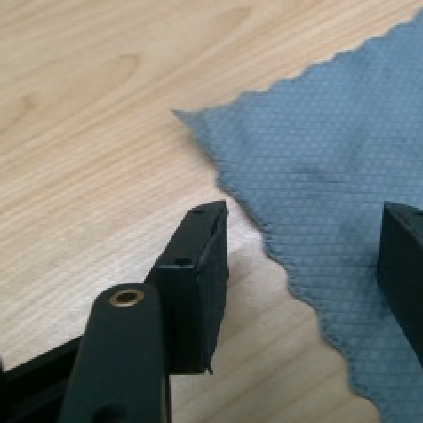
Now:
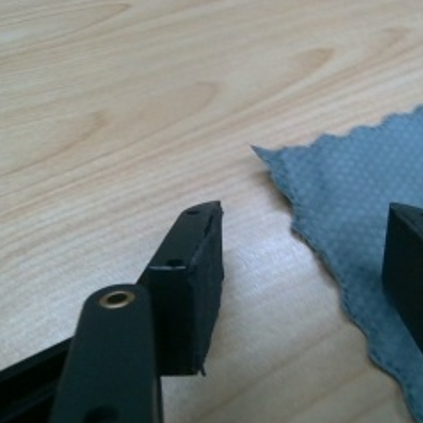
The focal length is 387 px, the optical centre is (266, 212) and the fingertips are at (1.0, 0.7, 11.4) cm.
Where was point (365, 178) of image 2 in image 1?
[286, 129]
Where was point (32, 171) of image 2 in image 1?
out of view
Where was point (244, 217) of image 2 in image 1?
[169, 177]
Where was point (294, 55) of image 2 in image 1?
[212, 17]
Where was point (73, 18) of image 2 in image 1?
out of view
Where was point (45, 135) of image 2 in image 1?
out of view
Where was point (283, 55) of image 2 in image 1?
[202, 19]
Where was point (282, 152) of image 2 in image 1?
[204, 113]
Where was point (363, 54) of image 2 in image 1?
[280, 8]
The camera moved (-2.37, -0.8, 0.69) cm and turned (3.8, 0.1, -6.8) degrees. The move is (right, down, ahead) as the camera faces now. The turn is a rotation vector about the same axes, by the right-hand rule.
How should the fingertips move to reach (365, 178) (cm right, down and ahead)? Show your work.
Same point in image 1: (286, 129)
Lens distortion: small
With the camera's turn undone = (286, 129) rotated by (-3.8, -0.1, 6.8) degrees = (293, 158)
Parallax in x = 293 − 365 = -72 px
Pixels from centre = 293 − 266 = 27 px
Depth = (focal length × move right − pixels from centre × move ahead) / parallax = (387 × (-2.37) − 27 × 0.69) / (-72) = (-917.19 − 18.63) / (-72) = -935.82 / (-72) = 13.0 cm
Right of the camera = (x − centre x) × depth / focal length = (365 − 266) × 13.0 / 387 = 3.3 cm
Down from the camera = (y − centre y) × depth / focal length = (178 − 212) × 13.0 / 387 = -1.1 cm
Offset = (right, down, depth) − fingertips = (3.3, -1.1, 13.0) − (1.0, 0.7, 11.4) = (2.3, -1.8, 1.6) cm
Would the fingertips close on that exact spot? no
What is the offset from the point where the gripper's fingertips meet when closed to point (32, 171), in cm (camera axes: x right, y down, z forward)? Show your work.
Same point in image 1: out of view, so can't triangulate
Depth ≈ 12.6 cm
Right of the camera = (x − centre x) × depth / focal length = (32 − 266) × 12.6 / 387 = -7.6 cm
Down from the camera = (y − centre y) × depth / focal length = (171 − 212) × 12.6 / 387 = -1.3 cm
Offset = (right, down, depth) − fingertips = (-7.6, -1.3, 12.6) − (1.0, 0.7, 11.4) = (-8.6, -2.0, 1.2) cm
Would the fingertips close on that exact spot? no
